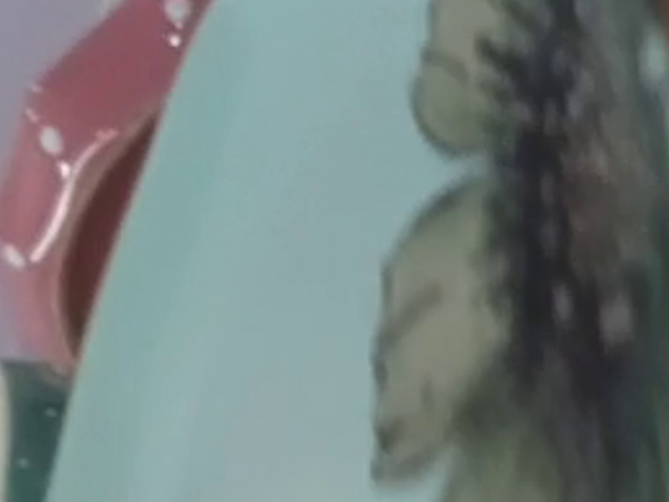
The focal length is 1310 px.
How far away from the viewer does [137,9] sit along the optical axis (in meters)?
0.318

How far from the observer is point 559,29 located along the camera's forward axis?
9.7cm

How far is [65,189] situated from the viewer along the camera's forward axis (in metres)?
0.329

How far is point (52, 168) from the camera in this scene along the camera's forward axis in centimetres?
32.8

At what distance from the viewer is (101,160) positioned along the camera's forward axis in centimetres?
32.4

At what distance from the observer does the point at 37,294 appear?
35.2 centimetres

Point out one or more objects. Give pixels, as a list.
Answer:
- plate (356,335)
